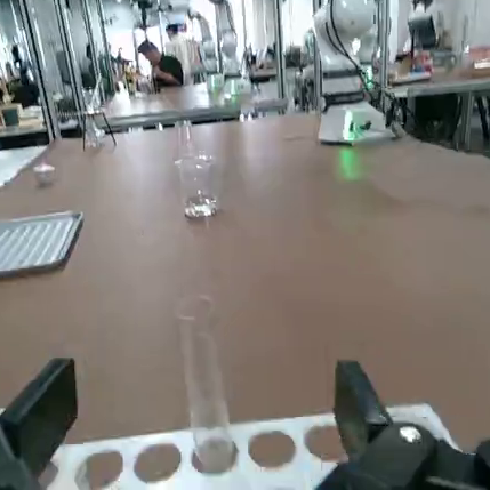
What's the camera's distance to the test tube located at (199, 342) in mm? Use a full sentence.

The camera is separated from the test tube located at (199, 342) by 190 millimeters.

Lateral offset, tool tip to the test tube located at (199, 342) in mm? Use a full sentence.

The TCP must translate sideways to align with the test tube located at (199, 342), by 6 millimeters left.

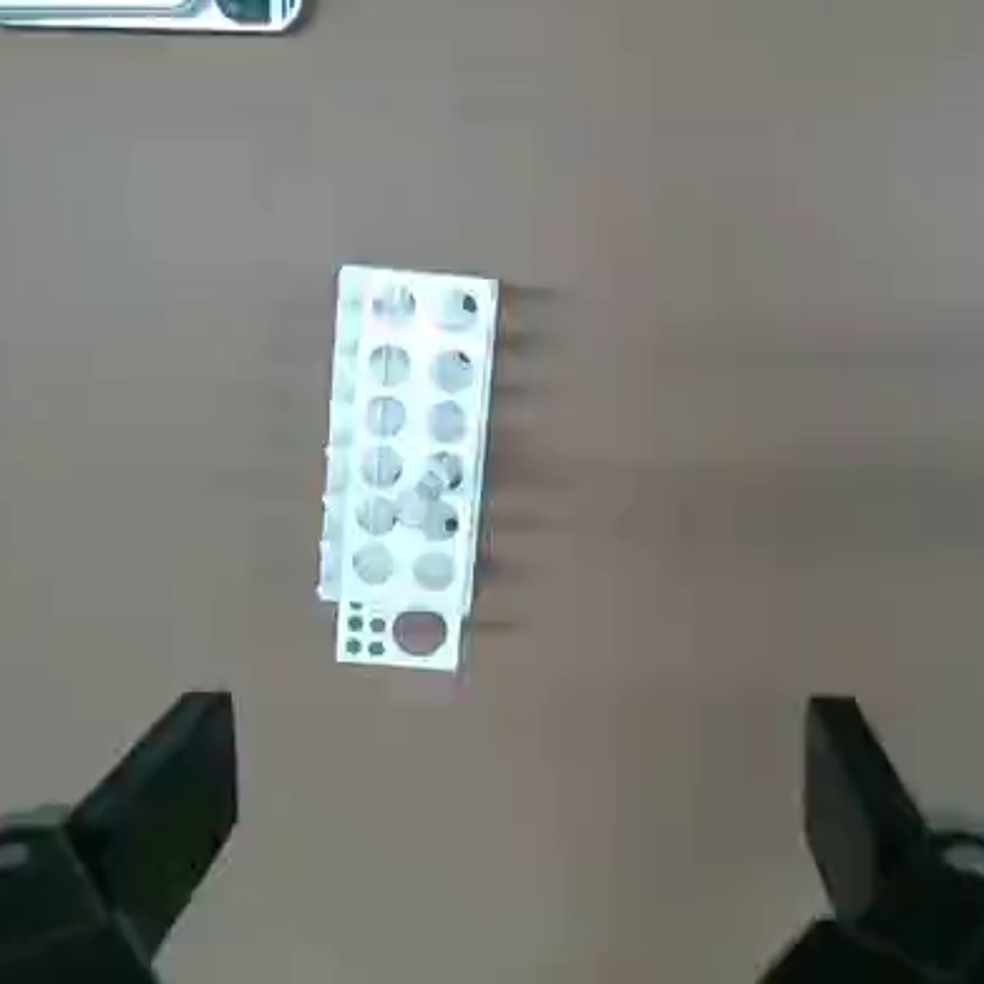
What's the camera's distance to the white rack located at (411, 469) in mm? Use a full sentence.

The camera is separated from the white rack located at (411, 469) by 538 millimeters.

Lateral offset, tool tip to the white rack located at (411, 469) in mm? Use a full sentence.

The TCP must translate sideways to align with the white rack located at (411, 469), by 90 millimeters left.

